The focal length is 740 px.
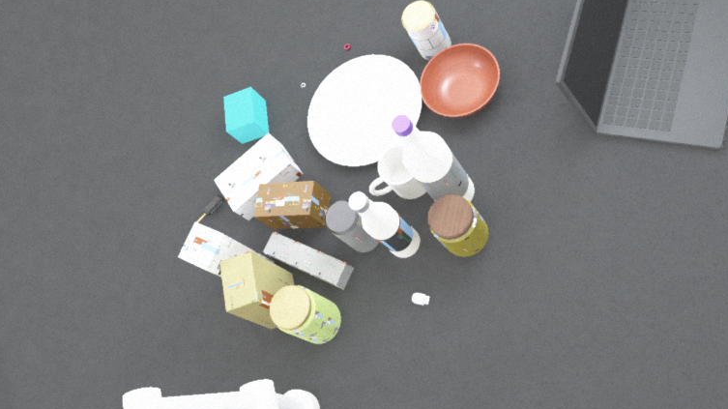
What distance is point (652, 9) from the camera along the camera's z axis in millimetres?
1335

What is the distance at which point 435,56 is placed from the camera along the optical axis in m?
1.433

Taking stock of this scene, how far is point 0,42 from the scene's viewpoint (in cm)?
205.5

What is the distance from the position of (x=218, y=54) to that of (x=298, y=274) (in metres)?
0.601

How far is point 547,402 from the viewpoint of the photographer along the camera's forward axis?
3.907ft

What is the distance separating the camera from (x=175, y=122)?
5.576 ft

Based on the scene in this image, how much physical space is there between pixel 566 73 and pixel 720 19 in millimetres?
335

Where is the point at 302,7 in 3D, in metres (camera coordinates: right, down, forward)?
(-0.141, -0.449, 1.670)

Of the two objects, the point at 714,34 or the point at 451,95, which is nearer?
the point at 714,34

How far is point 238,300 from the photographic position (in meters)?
1.279

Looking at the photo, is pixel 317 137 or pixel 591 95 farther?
pixel 317 137

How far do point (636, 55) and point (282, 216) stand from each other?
0.707 m

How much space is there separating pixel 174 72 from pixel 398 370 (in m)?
0.918

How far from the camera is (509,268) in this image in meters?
1.288

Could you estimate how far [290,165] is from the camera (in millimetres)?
1471

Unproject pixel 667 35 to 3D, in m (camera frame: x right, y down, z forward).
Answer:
(0.536, -0.299, 1.306)
